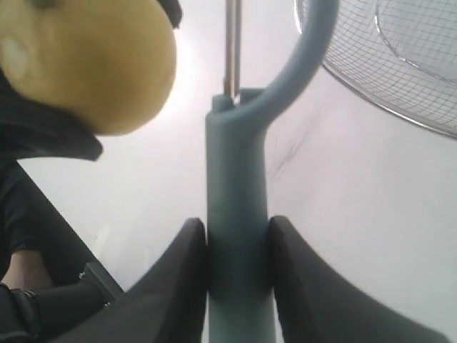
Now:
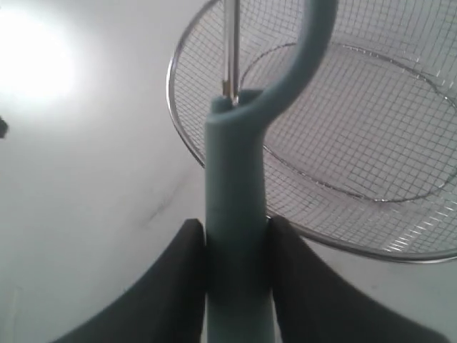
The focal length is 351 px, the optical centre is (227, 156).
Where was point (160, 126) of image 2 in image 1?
[277, 70]
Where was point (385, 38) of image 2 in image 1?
out of view
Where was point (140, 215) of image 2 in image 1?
[265, 166]
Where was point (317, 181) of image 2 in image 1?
out of view
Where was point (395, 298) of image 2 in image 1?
out of view
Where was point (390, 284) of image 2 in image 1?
out of view
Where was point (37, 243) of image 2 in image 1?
[159, 202]
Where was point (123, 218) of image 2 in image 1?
hidden
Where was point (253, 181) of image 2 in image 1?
moved
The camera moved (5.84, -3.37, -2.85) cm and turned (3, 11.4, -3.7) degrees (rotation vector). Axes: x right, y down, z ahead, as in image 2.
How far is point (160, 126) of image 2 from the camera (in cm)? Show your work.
Same point in image 1: (277, 70)
Lens distortion: small
Corrected for the turn = (277, 70) rotated by (-3, -11.4, 3.7) degrees = (211, 91)
Disparity in x = 211 - 160 = 51 px
Pixels from centre = 211 - 227 = -16 px
Depth = (focal length × move right - pixels from centre × move ahead) / disparity = (351 × 5.84 - (-16) × (-2.85)) / 51 = (2049.84 - 45.6) / 51 = 2004.24 / 51 = 39.3 cm
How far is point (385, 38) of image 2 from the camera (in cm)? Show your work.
Same point in image 1: out of view, so can't triangulate
Depth ≈ 32.6 cm
